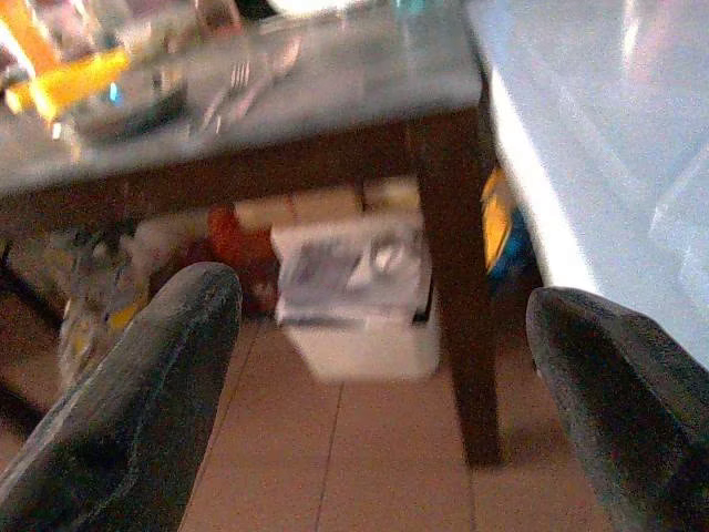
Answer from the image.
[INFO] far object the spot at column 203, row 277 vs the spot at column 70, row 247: spot at column 70, row 247
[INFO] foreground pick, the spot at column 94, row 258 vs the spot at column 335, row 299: spot at column 335, row 299
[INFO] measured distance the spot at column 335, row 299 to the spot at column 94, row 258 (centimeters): 72.5
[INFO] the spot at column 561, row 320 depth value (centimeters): 9.1
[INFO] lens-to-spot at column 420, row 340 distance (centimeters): 88.4
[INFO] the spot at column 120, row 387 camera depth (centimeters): 6.2
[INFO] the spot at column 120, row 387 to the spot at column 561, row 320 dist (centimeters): 8.1
